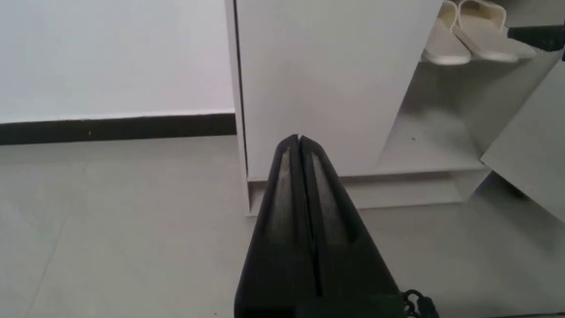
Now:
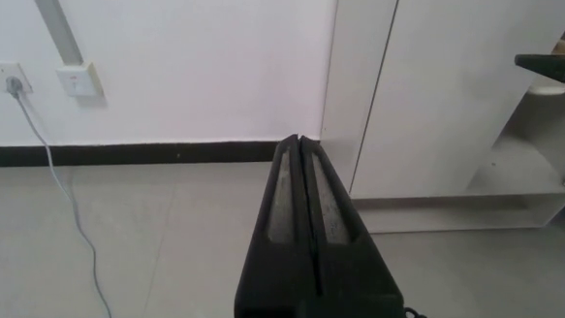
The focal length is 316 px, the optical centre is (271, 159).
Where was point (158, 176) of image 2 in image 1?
[62, 159]
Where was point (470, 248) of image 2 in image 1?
[386, 227]
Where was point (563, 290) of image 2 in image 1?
[474, 268]
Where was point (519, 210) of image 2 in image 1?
[445, 185]
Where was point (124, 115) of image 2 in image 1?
[9, 93]
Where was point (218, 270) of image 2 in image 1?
[112, 258]
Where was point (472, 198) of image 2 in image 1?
[396, 173]
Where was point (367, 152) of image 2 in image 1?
[243, 133]
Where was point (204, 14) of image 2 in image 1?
out of view
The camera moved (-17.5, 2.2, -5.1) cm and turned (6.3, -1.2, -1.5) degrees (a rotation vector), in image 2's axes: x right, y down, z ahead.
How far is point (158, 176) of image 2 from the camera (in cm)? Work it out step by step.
In image 1: (62, 159)
Lens distortion: small
Corrected for the turn = (62, 159) rotated by (-6.3, 1.2, 1.5) degrees = (70, 188)
Disparity in x = 70 - 158 = -88 px
Pixels from centre = 70 - 271 = -201 px
Depth = (focal length × move right - pixels from centre × move ahead) / disparity = (316 × (-17.5) - (-201) × (-5.1)) / (-88) = (-5530 - 1025.1) / (-88) = -6555.1 / (-88) = 74.5 cm
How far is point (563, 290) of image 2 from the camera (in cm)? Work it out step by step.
In image 1: (474, 268)
Lens distortion: too large to triangulate
Depth ≈ 58.3 cm
